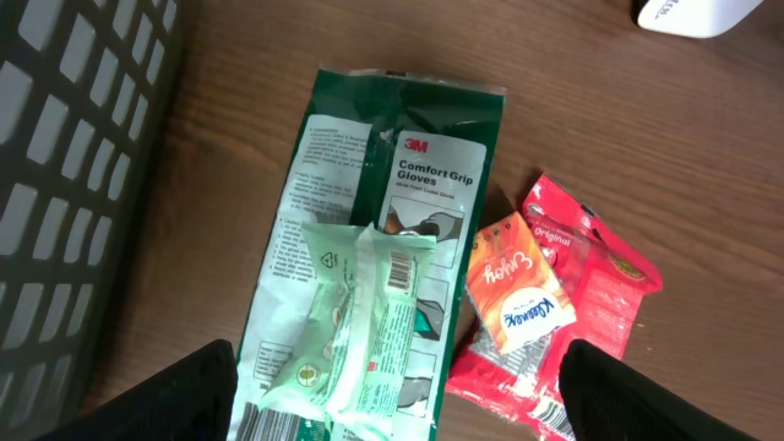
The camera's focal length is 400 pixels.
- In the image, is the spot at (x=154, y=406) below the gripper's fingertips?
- yes
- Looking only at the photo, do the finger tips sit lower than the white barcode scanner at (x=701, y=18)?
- yes
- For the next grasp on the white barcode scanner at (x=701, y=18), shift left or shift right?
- right
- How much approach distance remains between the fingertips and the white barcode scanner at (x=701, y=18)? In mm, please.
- approx. 304 mm
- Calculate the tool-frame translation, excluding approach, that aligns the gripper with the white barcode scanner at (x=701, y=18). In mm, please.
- 259 mm right, then 79 mm up
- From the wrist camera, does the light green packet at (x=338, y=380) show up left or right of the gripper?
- left
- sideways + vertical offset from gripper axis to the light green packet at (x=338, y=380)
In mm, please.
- 30 mm left, then 101 mm down
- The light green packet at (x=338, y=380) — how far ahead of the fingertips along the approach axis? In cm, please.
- approx. 9 cm
